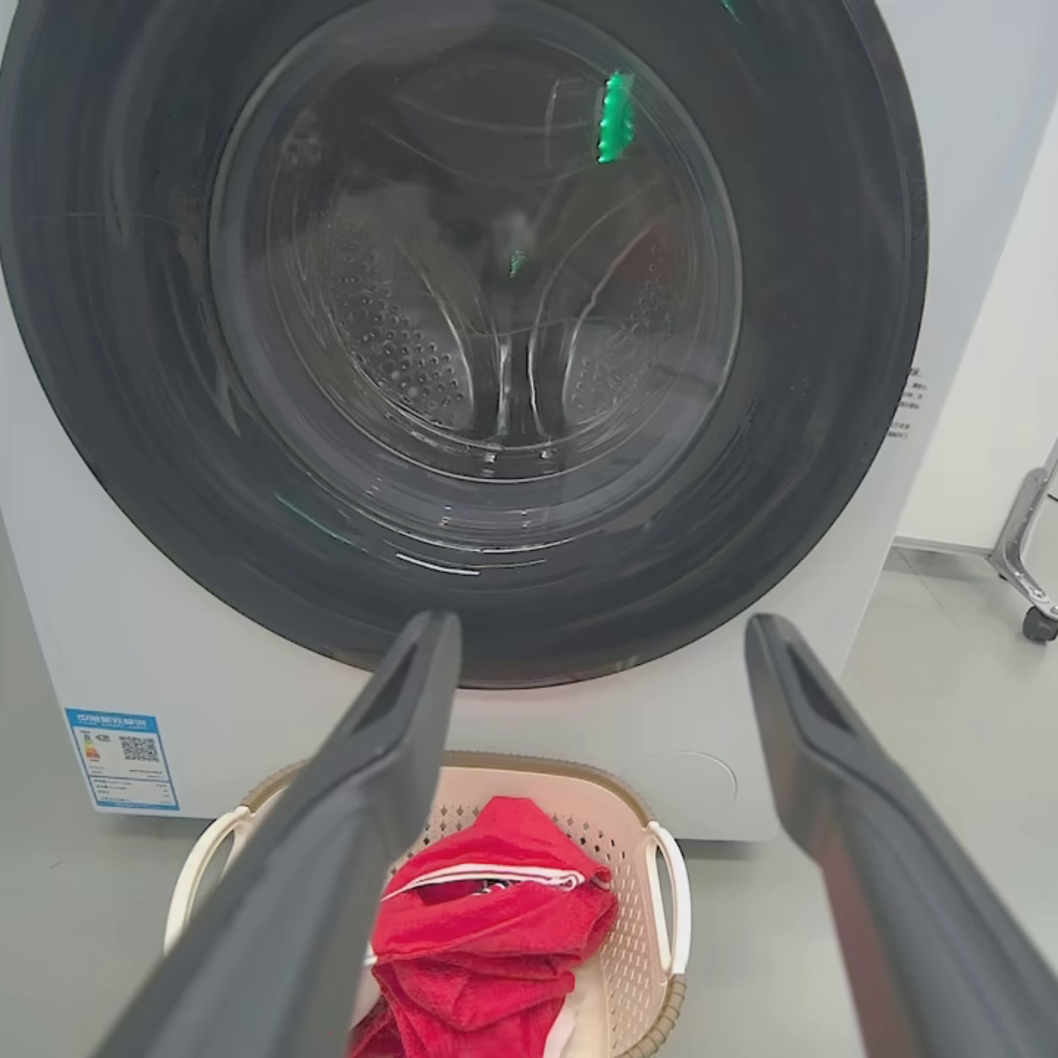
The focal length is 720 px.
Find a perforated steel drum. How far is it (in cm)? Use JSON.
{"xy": [365, 351], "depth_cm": 45.3}
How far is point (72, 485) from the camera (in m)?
0.428
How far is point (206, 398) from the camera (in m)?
0.408
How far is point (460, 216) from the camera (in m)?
0.415
